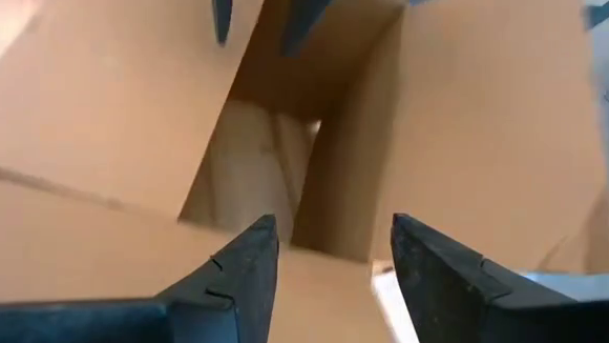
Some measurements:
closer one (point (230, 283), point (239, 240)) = point (230, 283)
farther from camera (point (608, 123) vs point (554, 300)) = point (608, 123)
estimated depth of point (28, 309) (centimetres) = 3.5
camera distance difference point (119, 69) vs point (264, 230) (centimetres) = 11.2
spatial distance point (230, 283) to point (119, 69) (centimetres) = 18.9
